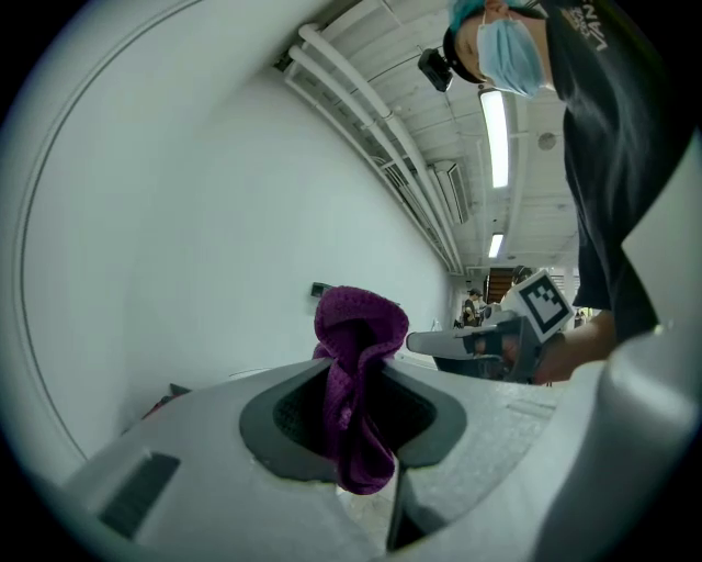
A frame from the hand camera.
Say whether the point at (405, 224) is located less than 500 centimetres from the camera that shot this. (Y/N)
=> Y
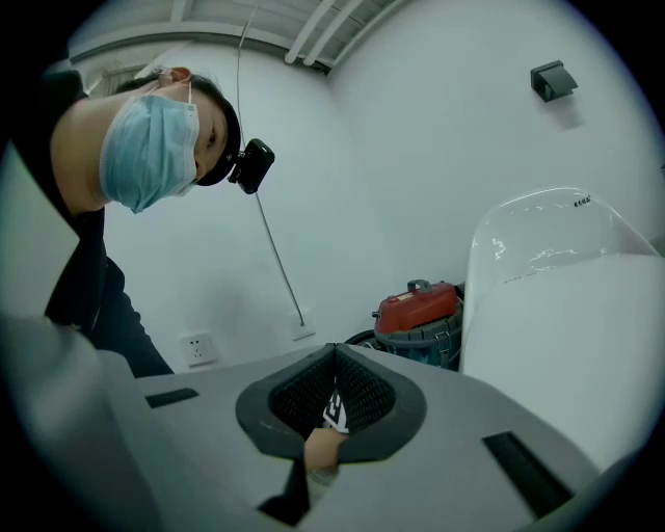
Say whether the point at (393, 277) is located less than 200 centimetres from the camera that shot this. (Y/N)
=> Y
